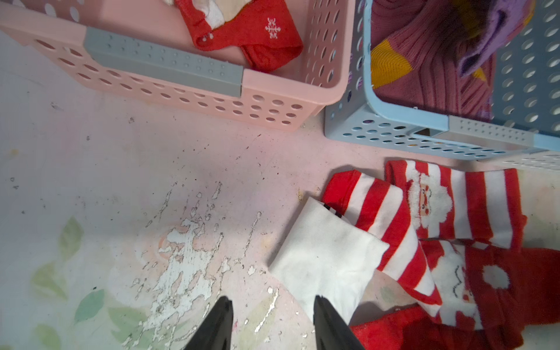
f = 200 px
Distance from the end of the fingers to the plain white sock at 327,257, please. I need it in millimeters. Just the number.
93

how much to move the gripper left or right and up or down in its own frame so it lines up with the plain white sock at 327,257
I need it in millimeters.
right by 47, down by 44

